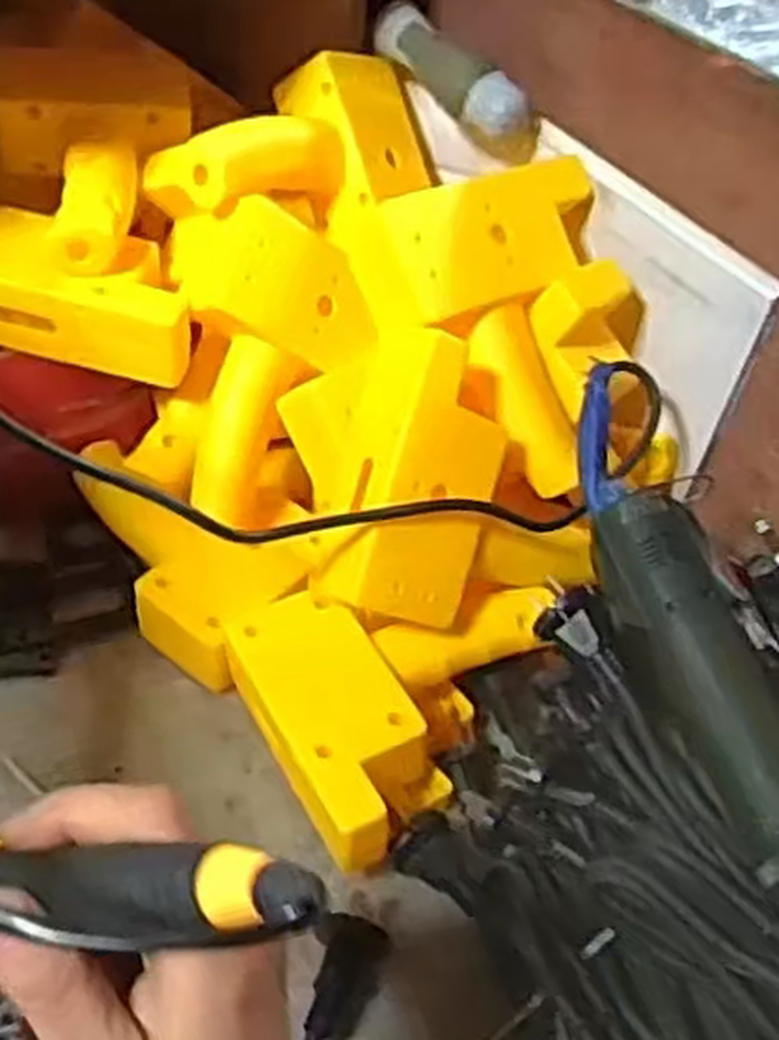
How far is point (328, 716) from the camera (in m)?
0.509
